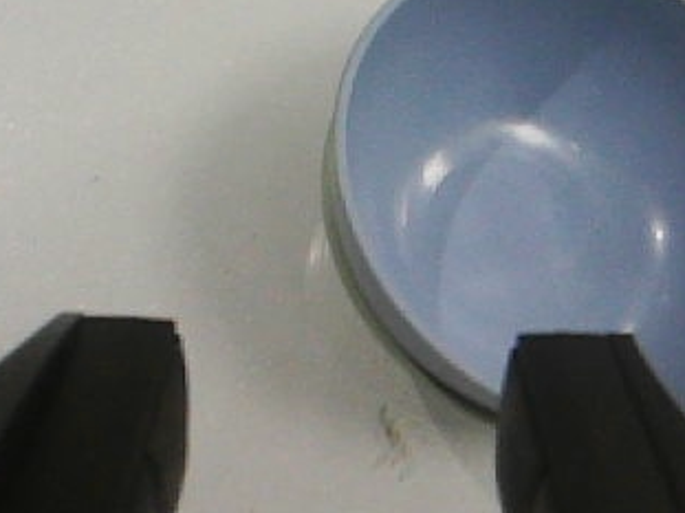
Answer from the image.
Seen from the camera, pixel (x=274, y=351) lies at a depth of 32.3 cm.
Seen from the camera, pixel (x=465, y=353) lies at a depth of 30.4 cm.
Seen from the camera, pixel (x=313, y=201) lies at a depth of 33.6 cm.
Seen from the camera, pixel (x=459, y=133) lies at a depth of 32.7 cm.
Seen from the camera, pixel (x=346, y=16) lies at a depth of 35.5 cm.
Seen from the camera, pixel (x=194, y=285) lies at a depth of 32.6 cm.
